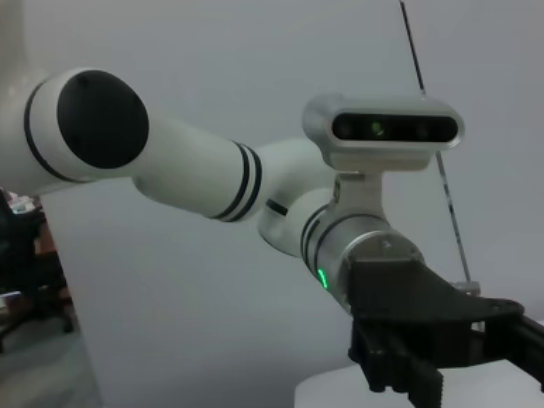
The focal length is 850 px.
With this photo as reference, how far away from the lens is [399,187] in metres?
0.88

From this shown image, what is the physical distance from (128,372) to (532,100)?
0.51 meters

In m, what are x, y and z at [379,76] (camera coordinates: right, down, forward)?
(0.107, -0.127, 0.844)

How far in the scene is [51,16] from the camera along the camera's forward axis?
84.8cm

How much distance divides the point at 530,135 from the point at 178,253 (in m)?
0.38

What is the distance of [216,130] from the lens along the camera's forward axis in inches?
34.06

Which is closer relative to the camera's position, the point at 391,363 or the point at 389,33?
the point at 391,363

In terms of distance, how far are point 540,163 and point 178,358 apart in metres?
0.43

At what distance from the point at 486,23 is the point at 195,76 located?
29.3 centimetres

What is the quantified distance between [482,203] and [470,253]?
0.06 m

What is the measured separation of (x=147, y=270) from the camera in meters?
0.91

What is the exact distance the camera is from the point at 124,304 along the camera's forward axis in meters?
0.92

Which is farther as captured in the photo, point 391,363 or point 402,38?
point 402,38

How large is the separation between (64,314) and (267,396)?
14.730ft

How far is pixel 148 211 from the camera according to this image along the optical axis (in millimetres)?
895

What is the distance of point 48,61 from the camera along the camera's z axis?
2.819ft

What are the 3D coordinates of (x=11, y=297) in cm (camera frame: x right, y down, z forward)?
(-165.2, 59.7, 552.9)

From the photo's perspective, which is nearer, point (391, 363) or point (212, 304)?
point (391, 363)

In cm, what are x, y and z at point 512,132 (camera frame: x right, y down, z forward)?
(24.3, -7.2, 85.7)

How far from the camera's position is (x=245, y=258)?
899 millimetres

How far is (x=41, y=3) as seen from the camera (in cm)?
84.6
